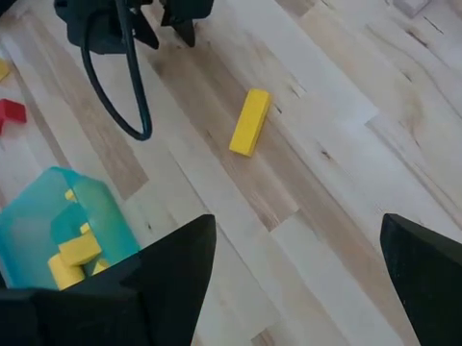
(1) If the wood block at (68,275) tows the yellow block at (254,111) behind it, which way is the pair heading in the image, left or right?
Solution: left
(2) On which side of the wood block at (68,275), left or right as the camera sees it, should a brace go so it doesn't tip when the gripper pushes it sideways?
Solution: left
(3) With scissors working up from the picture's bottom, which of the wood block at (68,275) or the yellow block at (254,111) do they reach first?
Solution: the wood block
